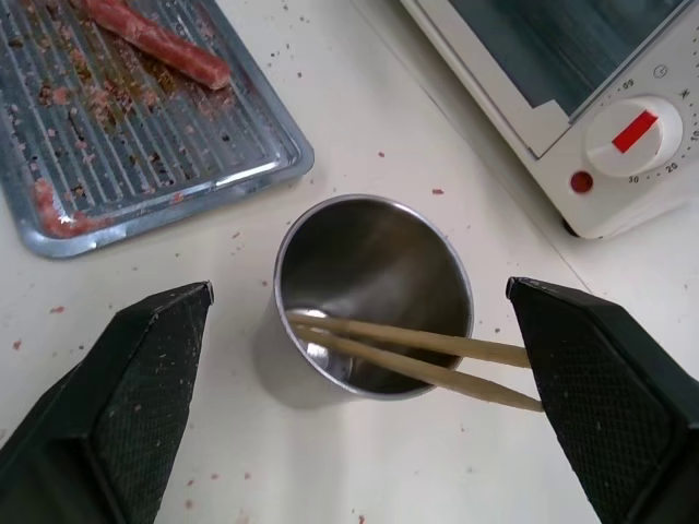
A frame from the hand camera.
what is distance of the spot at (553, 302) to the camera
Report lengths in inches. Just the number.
3.3
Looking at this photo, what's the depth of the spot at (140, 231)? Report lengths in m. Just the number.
0.205
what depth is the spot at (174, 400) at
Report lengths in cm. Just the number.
7.9
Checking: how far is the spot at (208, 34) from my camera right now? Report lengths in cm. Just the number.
27.8
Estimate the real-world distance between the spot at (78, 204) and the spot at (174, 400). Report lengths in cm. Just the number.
16.4
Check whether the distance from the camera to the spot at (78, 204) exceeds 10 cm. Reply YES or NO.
YES.
